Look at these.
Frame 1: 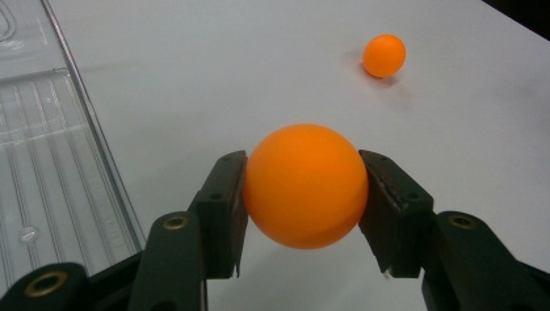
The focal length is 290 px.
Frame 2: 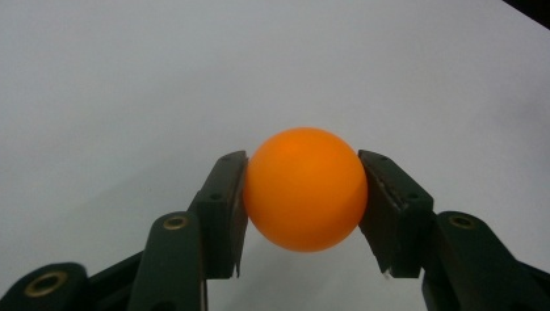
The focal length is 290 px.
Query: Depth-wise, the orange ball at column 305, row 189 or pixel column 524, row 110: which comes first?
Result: The orange ball at column 305, row 189
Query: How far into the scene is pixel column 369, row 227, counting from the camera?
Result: Roughly 8.4 cm
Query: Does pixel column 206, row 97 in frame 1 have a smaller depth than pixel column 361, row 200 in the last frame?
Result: No
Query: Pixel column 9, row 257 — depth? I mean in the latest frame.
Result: Roughly 13.0 cm
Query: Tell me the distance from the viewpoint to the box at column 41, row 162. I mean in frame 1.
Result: Roughly 16.7 cm
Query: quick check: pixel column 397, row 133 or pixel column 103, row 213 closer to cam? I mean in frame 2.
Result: Pixel column 103, row 213
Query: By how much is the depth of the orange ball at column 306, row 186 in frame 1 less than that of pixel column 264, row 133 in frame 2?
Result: 12.1 cm
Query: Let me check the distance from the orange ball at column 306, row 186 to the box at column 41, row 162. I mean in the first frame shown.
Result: Roughly 17.5 cm
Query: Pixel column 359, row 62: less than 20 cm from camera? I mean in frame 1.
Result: No
